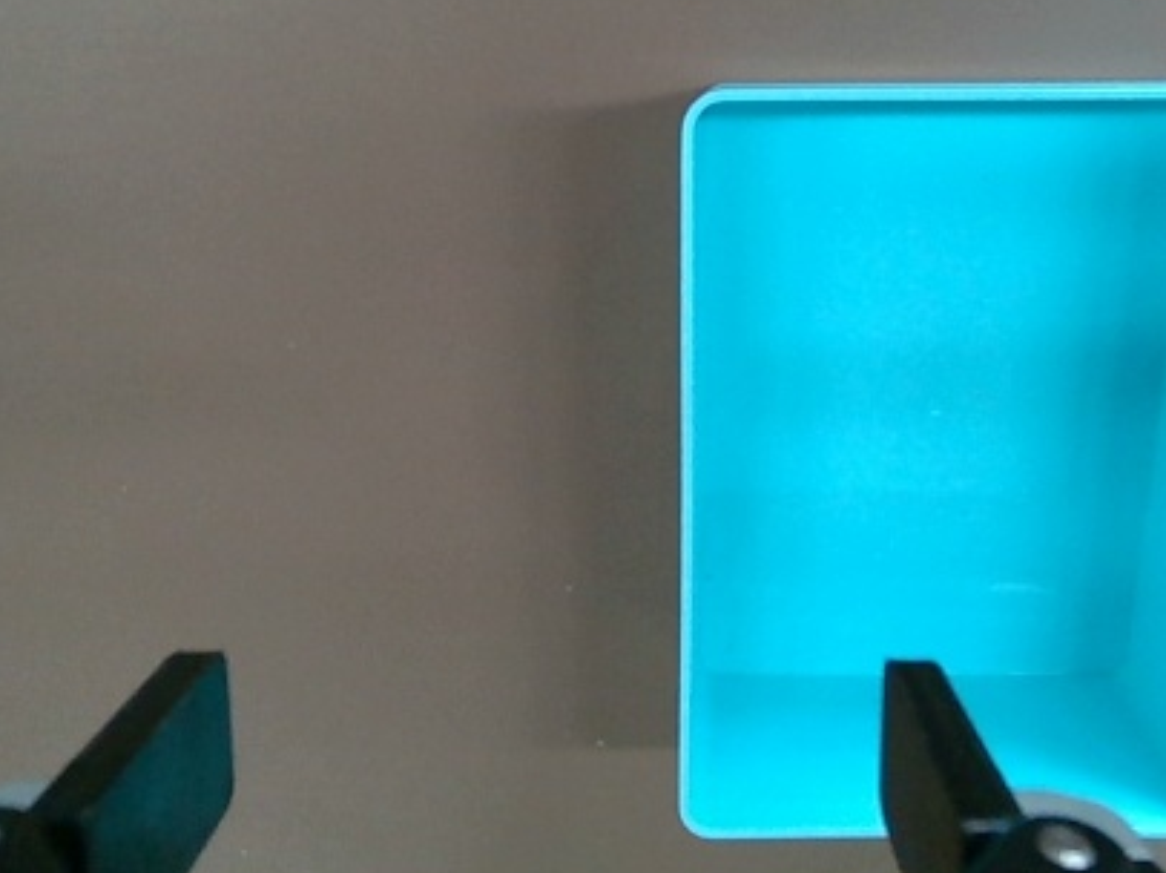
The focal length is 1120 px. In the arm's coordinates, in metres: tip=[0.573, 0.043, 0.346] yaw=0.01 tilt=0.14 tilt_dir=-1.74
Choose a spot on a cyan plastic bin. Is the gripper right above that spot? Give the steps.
Cyan plastic bin: pixel (1006, 325)
Where the gripper would land: (625, 213)
Error right in the picture ≈ 0.176 m
Error up in the picture ≈ -0.056 m
Picture right, in the arm's axes = (cos(yaw), sin(yaw)) = (cos(0.01), sin(0.01)) = (1.000, 0.010)
Picture up, in the arm's axes = (-sin(yaw), cos(yaw)) = (-0.010, 1.000)
Move = error right × picture right + error up × picture up = 0.176 × (1.000, 0.010) + (-0.056) × (-0.010, 1.000) = (0.177, -0.054) m
Target = tip + move = (0.573, 0.043) + (0.177, -0.054) = (0.750, -0.011) m
Length of the move = √(0.177² + (-0.054)²) = 0.185 m
Lined up (within 0.02 m)? 0.185 ≥ 0.02, so no
